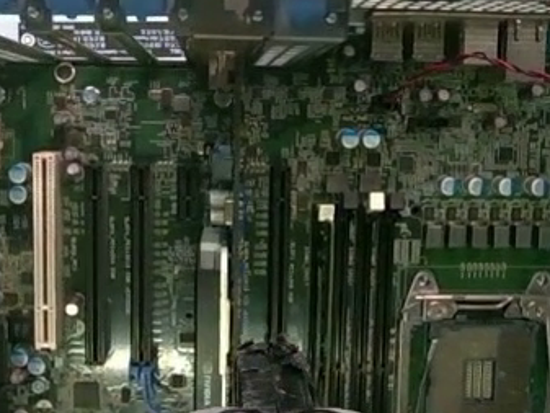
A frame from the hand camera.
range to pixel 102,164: 280 mm
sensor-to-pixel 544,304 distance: 307 mm
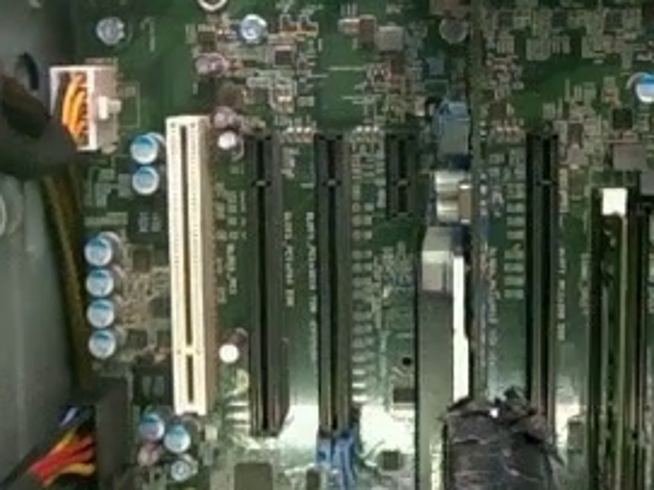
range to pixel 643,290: 275 mm
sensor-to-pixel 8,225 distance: 258 mm
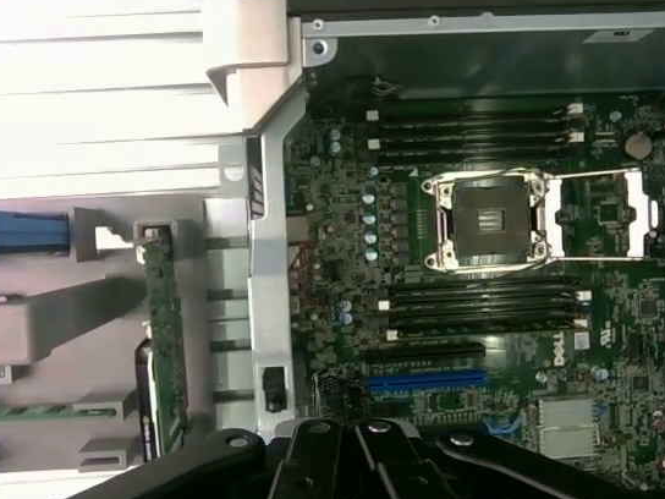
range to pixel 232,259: 370 mm
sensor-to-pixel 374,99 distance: 342 mm
